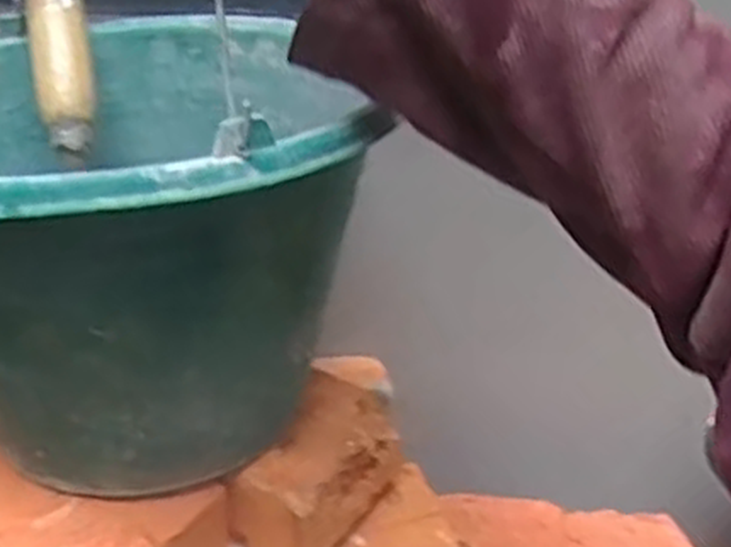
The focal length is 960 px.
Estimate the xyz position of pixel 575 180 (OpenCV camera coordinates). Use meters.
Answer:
(0.071, -0.032, 0.336)

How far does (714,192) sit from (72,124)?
0.322m

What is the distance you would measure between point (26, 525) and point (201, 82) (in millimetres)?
265

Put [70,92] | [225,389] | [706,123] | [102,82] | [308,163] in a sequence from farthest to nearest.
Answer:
[102,82] → [70,92] → [225,389] → [308,163] → [706,123]

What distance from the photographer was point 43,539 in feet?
1.390

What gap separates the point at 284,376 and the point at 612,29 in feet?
0.738

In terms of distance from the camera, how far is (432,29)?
0.332 m

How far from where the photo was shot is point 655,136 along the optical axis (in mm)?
318

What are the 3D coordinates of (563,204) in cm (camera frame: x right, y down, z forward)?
(7.0, -2.5, 35.1)

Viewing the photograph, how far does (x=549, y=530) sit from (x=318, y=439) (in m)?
0.242

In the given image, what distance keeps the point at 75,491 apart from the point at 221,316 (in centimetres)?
12.0

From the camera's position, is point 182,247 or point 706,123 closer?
point 706,123

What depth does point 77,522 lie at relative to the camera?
0.435m

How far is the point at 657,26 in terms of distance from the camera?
1.041 feet

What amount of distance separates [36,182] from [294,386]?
184 mm

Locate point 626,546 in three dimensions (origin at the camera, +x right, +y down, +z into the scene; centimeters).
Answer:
(18.0, 19.0, 68.6)

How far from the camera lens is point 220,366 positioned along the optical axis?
16.46 inches

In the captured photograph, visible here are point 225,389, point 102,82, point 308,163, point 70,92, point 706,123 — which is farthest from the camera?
point 102,82

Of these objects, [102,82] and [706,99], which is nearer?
[706,99]

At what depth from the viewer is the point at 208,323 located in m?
0.400

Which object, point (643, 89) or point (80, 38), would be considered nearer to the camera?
point (643, 89)

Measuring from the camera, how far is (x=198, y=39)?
550mm

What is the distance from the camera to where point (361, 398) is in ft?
1.745
